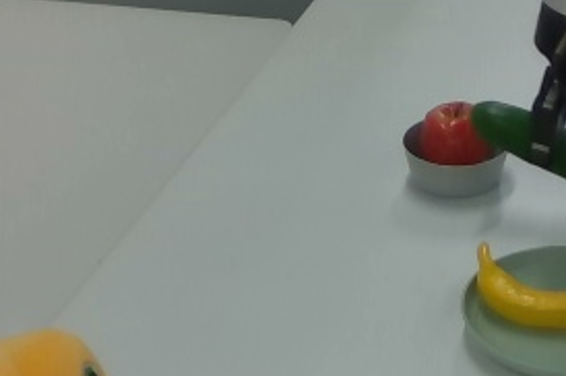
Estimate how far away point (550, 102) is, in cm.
116.1
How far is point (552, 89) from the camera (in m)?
1.167
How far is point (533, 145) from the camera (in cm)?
124.1
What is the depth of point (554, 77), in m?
1.169
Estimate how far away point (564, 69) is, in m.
1.157
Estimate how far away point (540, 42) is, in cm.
116.1
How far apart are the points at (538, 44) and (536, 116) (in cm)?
6.6
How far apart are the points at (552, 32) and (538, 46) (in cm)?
2.7
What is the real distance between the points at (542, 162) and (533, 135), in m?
0.046
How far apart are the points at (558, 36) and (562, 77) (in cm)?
4.2
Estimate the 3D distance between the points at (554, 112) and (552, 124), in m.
0.018
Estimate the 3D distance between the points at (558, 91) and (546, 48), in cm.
4.2
